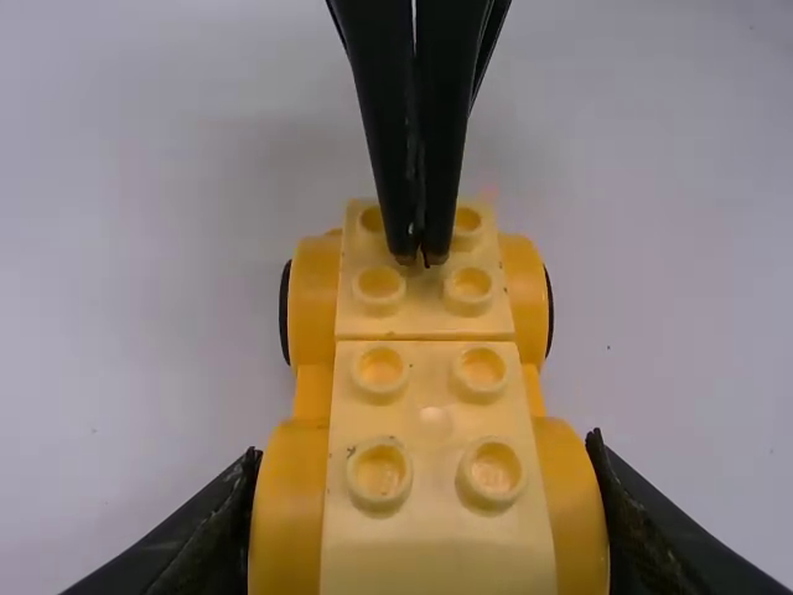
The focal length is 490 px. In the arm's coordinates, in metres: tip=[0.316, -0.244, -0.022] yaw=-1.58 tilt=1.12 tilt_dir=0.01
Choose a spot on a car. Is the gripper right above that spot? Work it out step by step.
Car: pixel (433, 410)
Spot straight below the gripper: (409, 477)
Error right in the image ≈ 0.005 m
Error up in the image ≈ 0.003 m
Image right, in the arm's axes = (cos(yaw), sin(yaw)) = (cos(-1.58), sin(-1.58)) = (-0.009, -1.000)
Image up, in the arm's axes = (-sin(yaw), cos(yaw)) = (1.000, -0.009)
Move = error right × image right + error up × image up = 0.005 × (-0.009, -1.000) + 0.003 × (1.000, -0.009) = (0.003, -0.005) m
New position = tip + move = (0.316, -0.244) + (0.003, -0.005) = (0.319, -0.249) m
Distance to move = √(0.003² + (-0.005)²) = 0.006 m
Lined up (within 0.02 m)? 0.006 < 0.02, so yes
